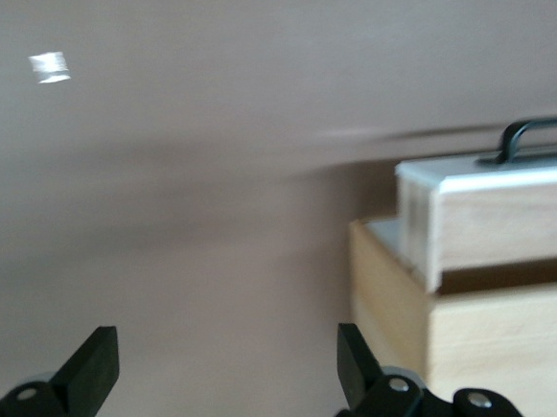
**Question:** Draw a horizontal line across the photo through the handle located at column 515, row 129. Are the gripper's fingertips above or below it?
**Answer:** Below

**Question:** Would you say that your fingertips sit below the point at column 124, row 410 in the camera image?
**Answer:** Nope

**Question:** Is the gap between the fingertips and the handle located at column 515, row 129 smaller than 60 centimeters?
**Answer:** Yep

